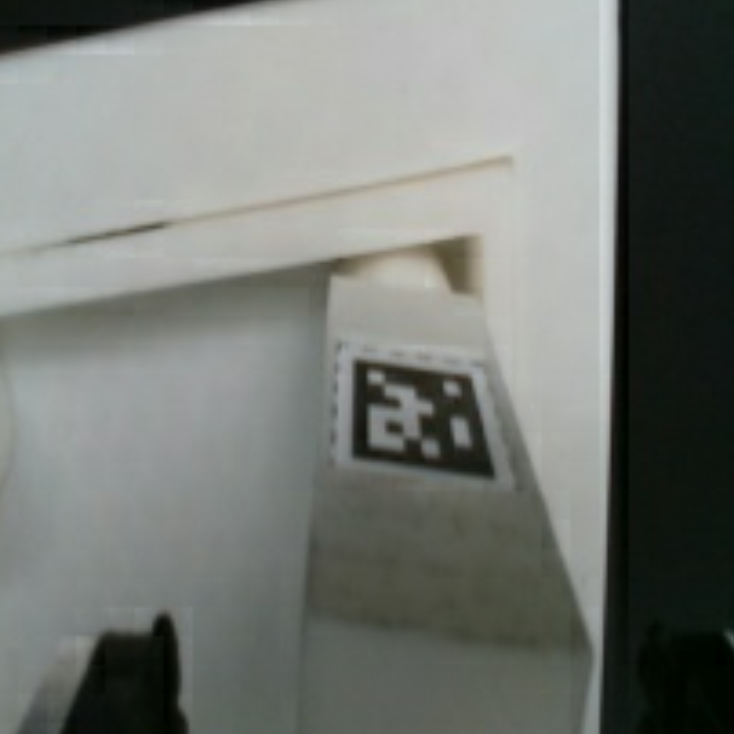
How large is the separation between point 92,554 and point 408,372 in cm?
10.6

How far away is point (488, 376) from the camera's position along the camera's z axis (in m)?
0.099

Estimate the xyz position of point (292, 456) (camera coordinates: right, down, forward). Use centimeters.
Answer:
(-2.0, 1.3, 15.4)

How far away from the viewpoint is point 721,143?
14.0 centimetres

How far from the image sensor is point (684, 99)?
137 millimetres

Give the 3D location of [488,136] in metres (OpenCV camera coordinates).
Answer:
(0.023, -0.025, 0.110)

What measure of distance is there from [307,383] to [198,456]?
0.104ft

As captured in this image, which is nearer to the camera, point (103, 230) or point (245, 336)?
point (103, 230)

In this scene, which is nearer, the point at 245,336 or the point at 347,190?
the point at 347,190

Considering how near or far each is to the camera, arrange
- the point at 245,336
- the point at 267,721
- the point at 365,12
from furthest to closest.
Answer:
1. the point at 267,721
2. the point at 245,336
3. the point at 365,12

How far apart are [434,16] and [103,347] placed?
95 mm

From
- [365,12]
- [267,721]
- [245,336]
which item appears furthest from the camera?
[267,721]

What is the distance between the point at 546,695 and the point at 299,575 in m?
0.104

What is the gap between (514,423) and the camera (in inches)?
3.55

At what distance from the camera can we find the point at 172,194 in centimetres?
11.1

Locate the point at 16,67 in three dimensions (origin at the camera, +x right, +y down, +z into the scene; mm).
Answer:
(-63, -30, 104)

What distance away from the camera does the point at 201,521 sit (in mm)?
158

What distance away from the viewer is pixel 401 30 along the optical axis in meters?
0.106

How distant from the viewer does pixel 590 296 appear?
117 mm

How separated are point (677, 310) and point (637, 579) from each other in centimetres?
4.6

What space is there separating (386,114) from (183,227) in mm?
41

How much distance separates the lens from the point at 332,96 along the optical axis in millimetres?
108
